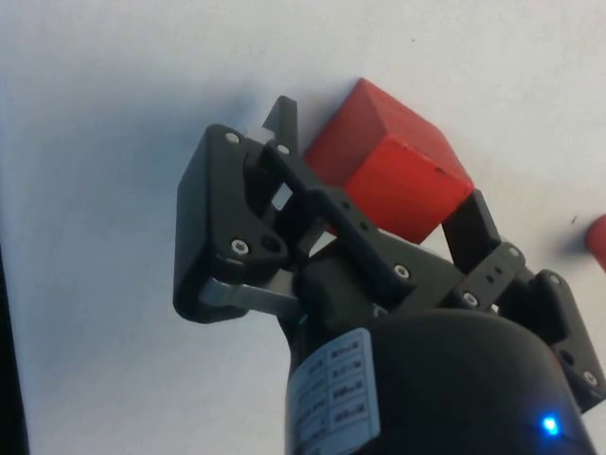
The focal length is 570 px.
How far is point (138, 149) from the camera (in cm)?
26.3
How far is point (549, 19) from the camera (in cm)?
24.6
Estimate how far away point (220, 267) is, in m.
0.140
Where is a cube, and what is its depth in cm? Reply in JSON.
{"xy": [387, 173], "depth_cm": 22.4}
